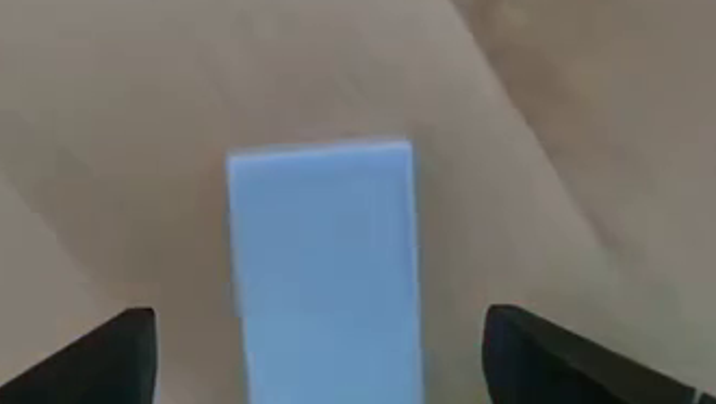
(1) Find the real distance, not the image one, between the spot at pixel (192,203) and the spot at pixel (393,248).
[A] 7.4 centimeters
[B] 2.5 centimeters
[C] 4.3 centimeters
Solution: C
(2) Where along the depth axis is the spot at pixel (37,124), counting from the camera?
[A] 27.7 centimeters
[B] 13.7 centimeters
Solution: B
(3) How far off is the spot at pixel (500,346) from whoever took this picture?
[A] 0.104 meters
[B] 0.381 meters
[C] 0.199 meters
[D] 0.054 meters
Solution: A
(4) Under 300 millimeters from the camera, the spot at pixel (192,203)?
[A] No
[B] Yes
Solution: B
